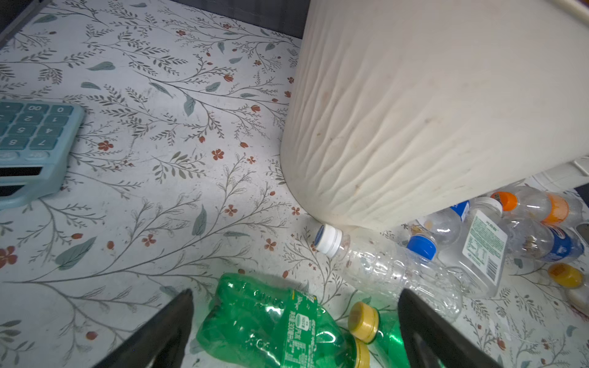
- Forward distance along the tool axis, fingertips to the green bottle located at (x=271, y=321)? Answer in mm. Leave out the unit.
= 52
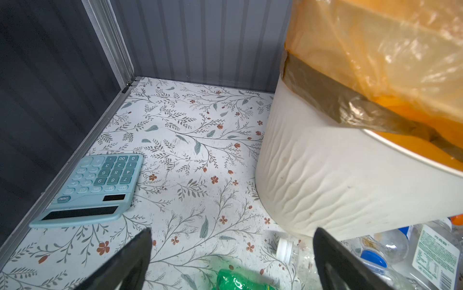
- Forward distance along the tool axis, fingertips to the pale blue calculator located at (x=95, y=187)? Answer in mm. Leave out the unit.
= 168
